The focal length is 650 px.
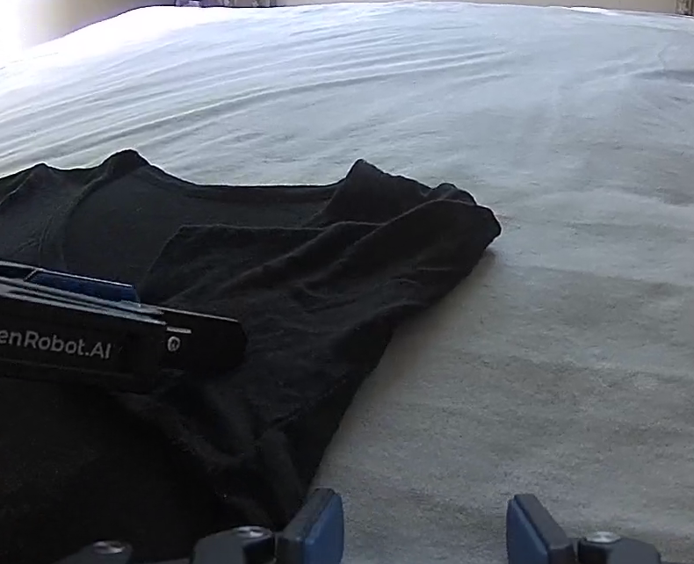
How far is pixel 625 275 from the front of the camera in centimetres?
25.3

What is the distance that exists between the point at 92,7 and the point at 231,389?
2.441 metres

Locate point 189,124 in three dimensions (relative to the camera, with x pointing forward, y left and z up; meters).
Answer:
(0.536, 0.135, 0.135)

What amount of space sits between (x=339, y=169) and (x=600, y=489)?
0.923 feet

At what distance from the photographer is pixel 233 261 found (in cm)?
29.1

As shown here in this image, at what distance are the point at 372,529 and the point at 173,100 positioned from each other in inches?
22.13

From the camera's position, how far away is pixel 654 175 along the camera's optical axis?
34.7 centimetres

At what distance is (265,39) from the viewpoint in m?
0.957

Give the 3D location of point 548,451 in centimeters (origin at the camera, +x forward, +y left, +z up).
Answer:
(17.6, -5.7, -4.8)

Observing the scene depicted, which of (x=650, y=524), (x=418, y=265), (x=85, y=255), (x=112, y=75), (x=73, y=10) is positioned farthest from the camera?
(x=73, y=10)

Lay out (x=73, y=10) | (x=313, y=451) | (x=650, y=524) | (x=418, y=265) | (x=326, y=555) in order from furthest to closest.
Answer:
(x=73, y=10) > (x=418, y=265) > (x=313, y=451) > (x=650, y=524) > (x=326, y=555)

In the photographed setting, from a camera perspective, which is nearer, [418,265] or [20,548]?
[20,548]

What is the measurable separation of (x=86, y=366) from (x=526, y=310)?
156 mm

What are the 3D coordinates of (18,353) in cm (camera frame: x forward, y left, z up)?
(14.2, 7.9, -1.5)

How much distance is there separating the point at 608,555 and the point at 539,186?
283 millimetres

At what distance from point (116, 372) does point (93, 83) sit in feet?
2.564

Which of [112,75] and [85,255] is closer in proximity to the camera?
[85,255]

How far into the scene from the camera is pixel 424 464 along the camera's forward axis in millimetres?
178

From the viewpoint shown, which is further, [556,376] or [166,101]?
[166,101]

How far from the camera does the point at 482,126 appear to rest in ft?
1.491

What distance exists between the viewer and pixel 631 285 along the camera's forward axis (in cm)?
24.4

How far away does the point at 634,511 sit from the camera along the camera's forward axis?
151 millimetres

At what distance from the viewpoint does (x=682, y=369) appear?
198 millimetres
